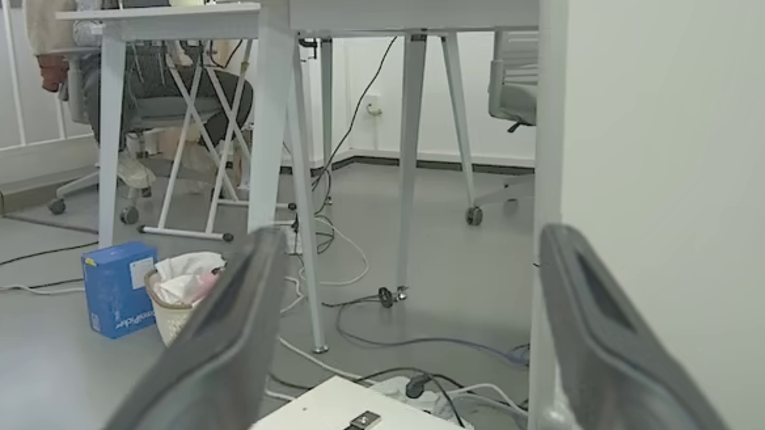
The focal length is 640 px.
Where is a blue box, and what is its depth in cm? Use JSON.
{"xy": [114, 265], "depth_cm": 149.8}
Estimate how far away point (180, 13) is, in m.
1.29
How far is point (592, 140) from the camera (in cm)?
64.5
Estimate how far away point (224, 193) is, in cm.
282.2
